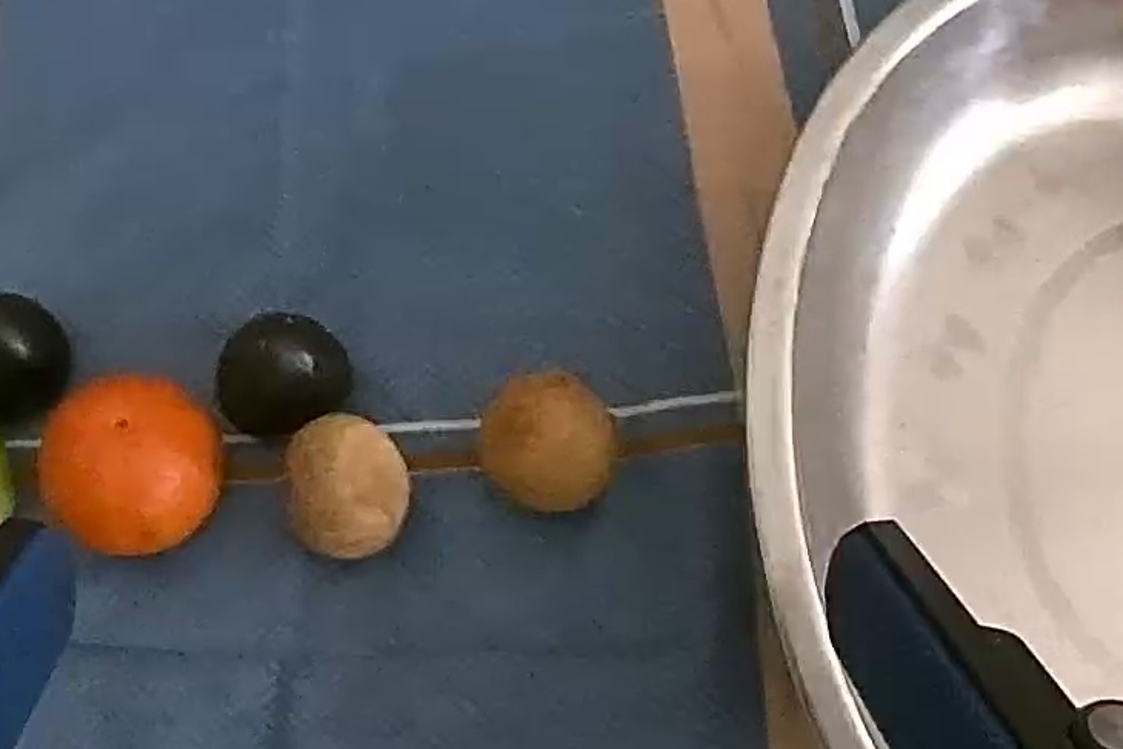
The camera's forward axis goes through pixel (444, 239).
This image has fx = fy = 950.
Hey, could you tell me where the bright orange tangerine sits relative to the gripper camera? Give me x, y, z in centimeters, with the axes defined as x right, y down, z forward.
=> [-5.7, 3.6, 16.0]
